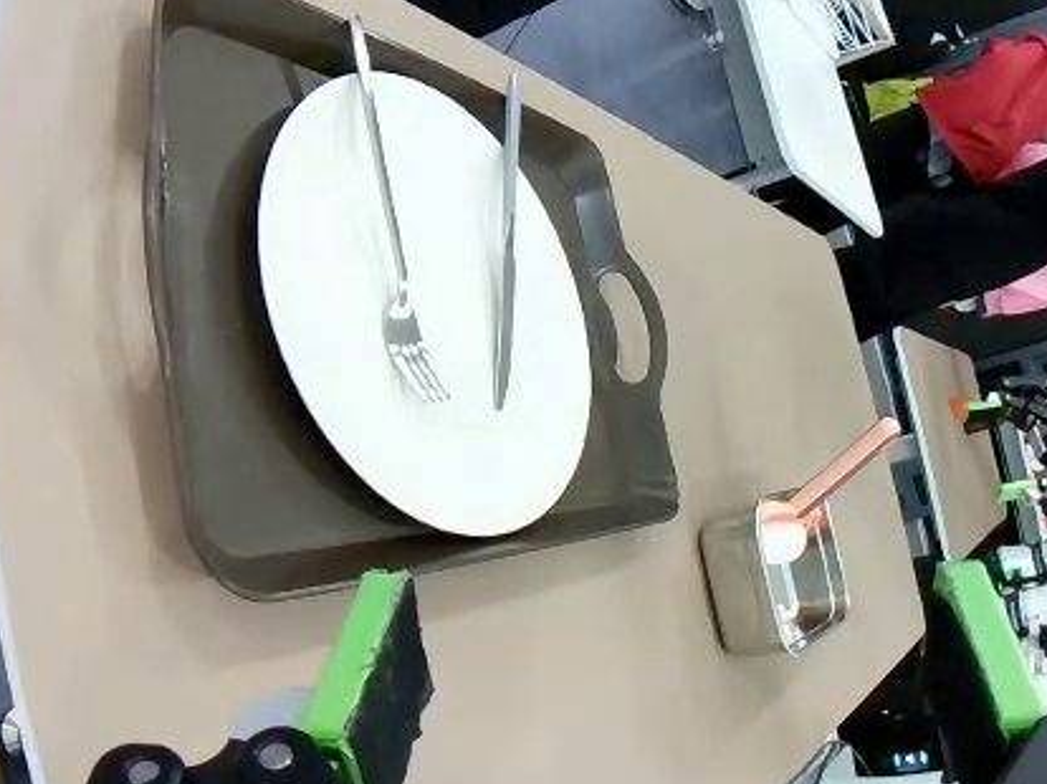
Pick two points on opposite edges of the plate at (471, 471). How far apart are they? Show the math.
Actual span ≈ 25.1 cm
Opposite edges: (333, 79), (514, 530)
Span in the image = √((514 - 333)² + (530 - 79)²) = 486 px
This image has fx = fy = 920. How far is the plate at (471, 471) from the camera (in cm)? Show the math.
Depth = focal length · actual span / span in the image = 920 · 25.1 / 486 = 47.5 cm
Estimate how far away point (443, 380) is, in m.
0.469
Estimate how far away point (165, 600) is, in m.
0.304
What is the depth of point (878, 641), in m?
1.028
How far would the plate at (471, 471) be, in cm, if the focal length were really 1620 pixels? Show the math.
Depth = focal length · actual span / span in the image = 1620 · 25.1 / 486 = 83.7 cm
